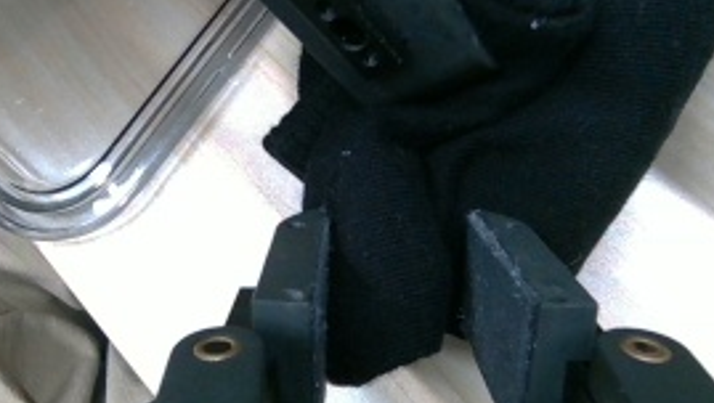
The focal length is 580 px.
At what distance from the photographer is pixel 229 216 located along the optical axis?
0.461ft

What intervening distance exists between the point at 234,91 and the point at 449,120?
2.55 inches

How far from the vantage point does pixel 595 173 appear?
0.337ft

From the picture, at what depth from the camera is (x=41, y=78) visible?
0.157 meters

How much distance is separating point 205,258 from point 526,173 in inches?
3.14

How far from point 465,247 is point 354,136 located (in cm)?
2.7

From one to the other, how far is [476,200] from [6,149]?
0.129 meters

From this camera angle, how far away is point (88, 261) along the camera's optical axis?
143mm

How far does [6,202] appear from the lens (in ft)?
0.484

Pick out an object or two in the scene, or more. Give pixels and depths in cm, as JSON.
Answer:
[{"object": "sock", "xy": [532, 104], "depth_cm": 10.5}]

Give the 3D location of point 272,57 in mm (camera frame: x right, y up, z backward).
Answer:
(-21, 36, -147)

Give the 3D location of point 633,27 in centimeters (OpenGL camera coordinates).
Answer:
(4.7, 2.9, -9.9)

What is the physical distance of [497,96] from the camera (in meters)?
0.104

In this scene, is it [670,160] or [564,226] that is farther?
[670,160]

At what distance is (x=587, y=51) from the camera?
0.102m

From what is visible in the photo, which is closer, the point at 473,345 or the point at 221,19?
the point at 473,345

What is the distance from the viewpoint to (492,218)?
0.298 ft
